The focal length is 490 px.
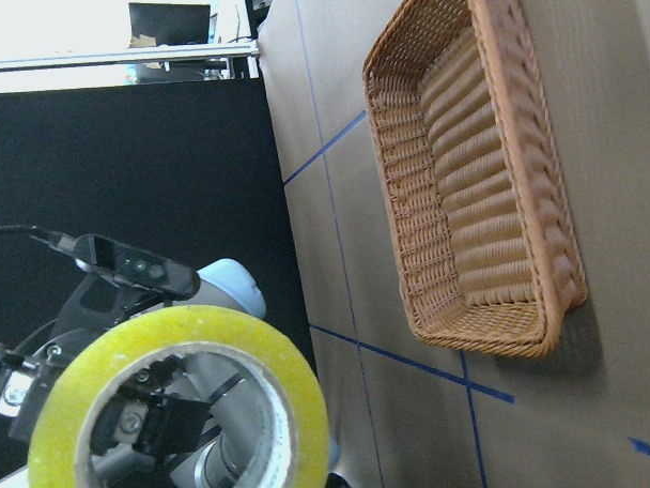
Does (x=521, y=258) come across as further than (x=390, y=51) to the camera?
No

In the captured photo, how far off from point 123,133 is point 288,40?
19.48 inches

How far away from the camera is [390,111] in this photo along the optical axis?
60.1cm

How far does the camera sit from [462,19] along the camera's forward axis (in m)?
0.478

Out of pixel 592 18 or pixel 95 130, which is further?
pixel 95 130

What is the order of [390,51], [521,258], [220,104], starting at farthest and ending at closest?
1. [220,104]
2. [390,51]
3. [521,258]

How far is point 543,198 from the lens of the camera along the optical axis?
1.319 ft

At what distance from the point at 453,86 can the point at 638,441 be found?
0.367 metres

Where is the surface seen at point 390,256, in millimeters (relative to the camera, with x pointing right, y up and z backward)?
(104, -20, -784)

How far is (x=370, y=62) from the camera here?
582mm

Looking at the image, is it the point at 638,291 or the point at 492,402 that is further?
the point at 492,402

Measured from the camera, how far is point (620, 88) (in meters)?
0.351

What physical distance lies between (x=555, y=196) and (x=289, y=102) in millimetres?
876

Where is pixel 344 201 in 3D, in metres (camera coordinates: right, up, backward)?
(0.038, 0.080, -0.941)

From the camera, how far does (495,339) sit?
442 millimetres

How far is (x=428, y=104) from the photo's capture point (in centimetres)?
57.9

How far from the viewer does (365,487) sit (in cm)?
114.9

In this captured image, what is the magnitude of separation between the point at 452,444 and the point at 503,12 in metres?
0.554

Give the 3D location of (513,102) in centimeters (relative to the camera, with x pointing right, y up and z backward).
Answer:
(14.8, 11.1, -38.8)

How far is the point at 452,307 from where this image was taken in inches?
22.69

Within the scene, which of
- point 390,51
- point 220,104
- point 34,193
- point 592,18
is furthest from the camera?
point 220,104

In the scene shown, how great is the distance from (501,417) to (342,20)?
635 mm

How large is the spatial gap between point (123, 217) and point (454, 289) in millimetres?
957
